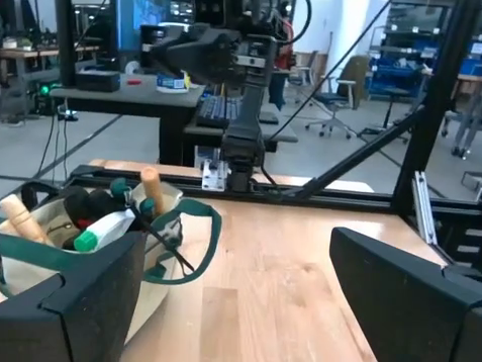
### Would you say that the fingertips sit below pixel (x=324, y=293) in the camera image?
No.

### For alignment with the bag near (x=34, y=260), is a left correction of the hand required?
Yes.

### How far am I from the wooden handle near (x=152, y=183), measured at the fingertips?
20.5 cm.

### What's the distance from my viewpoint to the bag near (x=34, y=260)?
27.1 cm.

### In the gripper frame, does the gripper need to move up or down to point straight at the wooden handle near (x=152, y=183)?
Down.

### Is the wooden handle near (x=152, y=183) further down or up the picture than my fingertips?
Up.

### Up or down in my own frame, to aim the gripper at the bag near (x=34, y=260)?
Down.

